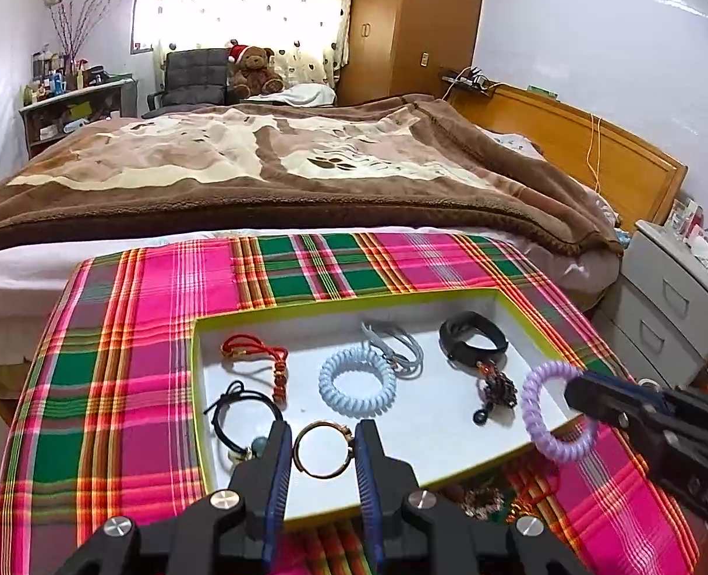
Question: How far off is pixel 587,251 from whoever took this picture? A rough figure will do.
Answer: ~0.76 m

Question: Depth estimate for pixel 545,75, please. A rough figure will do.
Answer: ~1.39 m

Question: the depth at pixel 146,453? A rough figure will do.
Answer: ~0.17 m

